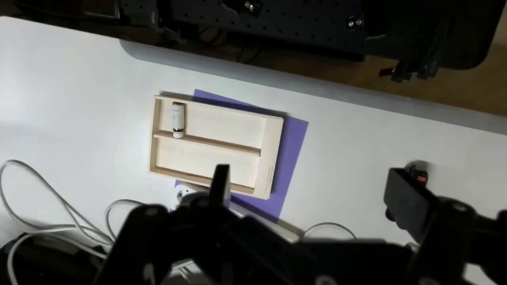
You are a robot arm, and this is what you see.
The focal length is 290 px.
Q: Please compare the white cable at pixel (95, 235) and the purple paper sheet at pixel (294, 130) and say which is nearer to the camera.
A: The purple paper sheet is closer.
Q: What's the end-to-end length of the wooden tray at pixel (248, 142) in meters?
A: About 0.289 metres.
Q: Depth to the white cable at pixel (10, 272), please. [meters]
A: The depth is 0.733 metres.
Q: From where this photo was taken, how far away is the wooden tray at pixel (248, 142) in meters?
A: 0.645 metres or so.
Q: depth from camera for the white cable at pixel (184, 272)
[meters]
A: The depth is 0.741 metres.
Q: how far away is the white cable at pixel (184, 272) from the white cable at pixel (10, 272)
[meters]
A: I'd say 0.435 metres.
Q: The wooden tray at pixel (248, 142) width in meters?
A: Around 0.185 metres across.
